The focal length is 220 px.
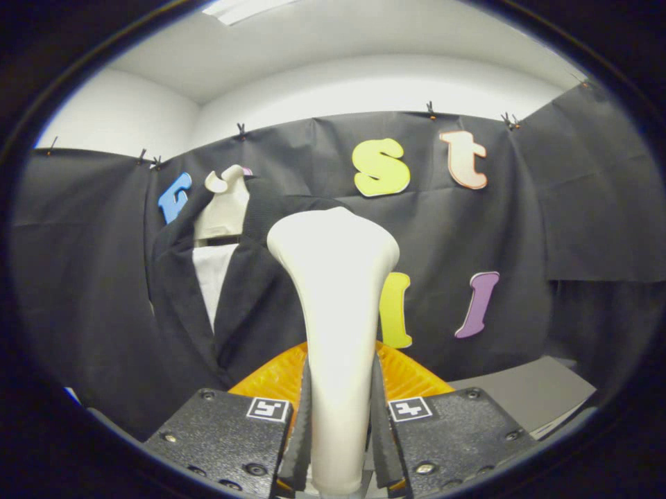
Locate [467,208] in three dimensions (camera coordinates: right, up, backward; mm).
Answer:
(471, 170, -670)

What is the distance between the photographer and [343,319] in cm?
11.4

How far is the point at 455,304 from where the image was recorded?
2.253ft

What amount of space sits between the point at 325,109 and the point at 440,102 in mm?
517

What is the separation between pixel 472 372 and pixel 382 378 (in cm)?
103.7

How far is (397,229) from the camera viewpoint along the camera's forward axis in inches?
27.73

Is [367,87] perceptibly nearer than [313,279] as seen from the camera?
No

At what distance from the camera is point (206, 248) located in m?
0.316

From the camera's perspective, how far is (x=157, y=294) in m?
0.289

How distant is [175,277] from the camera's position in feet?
0.962

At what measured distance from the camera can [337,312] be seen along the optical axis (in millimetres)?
116

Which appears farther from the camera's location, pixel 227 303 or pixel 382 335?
pixel 382 335

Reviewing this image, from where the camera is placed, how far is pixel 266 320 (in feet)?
0.897

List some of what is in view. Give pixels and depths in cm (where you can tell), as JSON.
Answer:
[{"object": "cream mannequin bust", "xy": [224, 208], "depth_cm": 33.4}, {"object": "black suit jacket", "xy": [241, 305], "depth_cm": 27.5}, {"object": "grey counter", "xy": [518, 389]}, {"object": "white plastic garment steamer", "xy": [335, 312], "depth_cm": 11.6}]

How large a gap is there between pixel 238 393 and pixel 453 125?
1051mm

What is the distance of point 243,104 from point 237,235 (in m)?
1.136

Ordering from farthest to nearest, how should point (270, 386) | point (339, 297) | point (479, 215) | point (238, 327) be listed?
point (479, 215) > point (238, 327) > point (339, 297) > point (270, 386)

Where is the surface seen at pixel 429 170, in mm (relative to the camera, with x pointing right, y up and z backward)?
(343, 333, -708)
